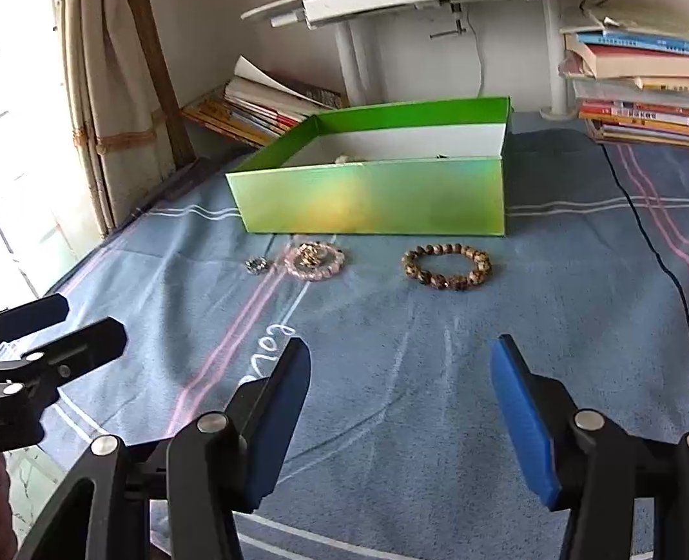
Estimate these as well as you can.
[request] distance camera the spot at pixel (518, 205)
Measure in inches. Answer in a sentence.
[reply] In this image, the depth of the spot at pixel (518, 205) is roughly 13.7 inches.
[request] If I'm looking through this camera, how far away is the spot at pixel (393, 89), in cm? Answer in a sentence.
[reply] The camera sees the spot at pixel (393, 89) at a depth of 67.1 centimeters.
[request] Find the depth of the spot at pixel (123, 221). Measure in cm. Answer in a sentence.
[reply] The camera is separated from the spot at pixel (123, 221) by 57.9 centimeters.
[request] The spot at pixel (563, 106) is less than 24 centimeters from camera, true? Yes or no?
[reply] no
